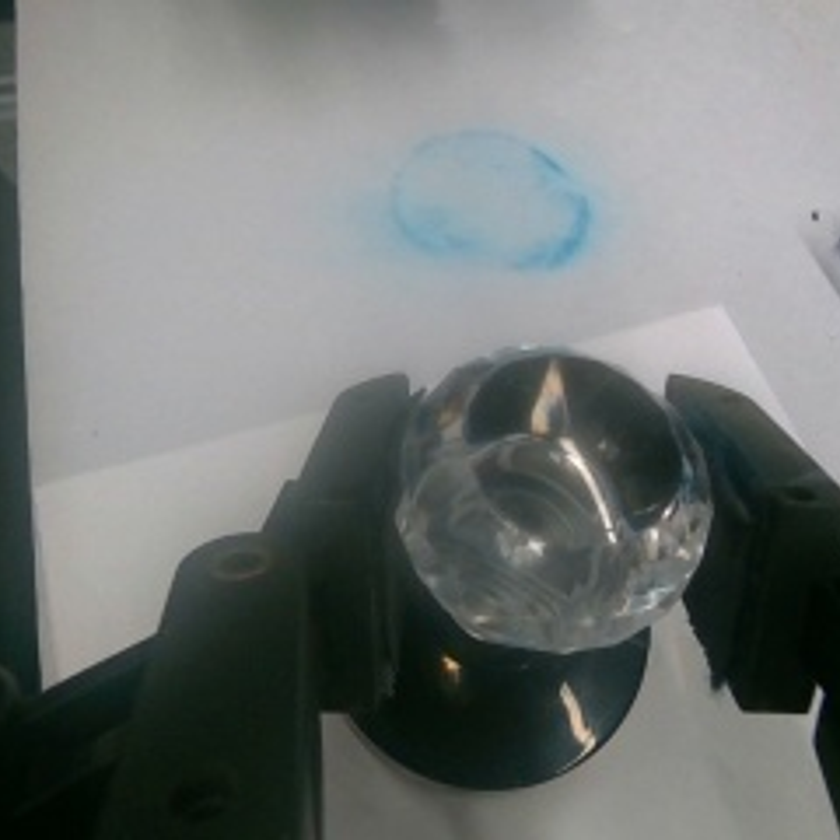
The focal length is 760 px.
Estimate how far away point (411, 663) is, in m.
0.10
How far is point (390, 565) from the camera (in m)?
0.09
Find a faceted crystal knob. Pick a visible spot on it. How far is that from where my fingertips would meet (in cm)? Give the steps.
Where the fingertips would meet: at (534, 463), depth ≈ 11.2 cm
Faceted crystal knob: at (554, 509), depth ≈ 8.5 cm
Forward = object depth - fingertip depth = 8.5 - 11.2 = -2.7 cm
Right of the fingertips ≈ 0.0 cm
Down from the fingertips ≈ 0.3 cm
Straight-line distance = sqrt(forward^2 + right^2 + down^2) = sqrt((-2.7)^2 + 0.0^2 + 0.3^2) = 2.7 cm
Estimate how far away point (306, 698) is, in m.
0.06
